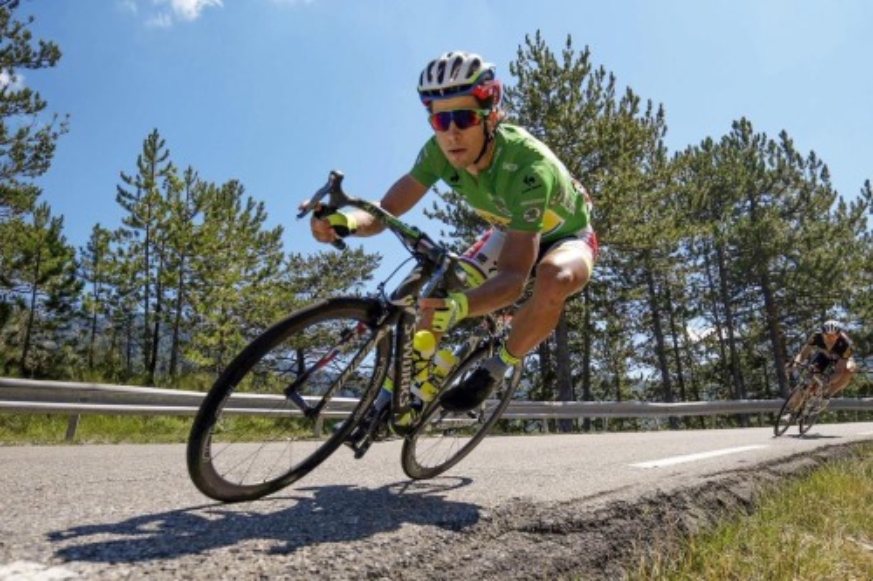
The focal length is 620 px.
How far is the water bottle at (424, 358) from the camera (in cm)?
307.6
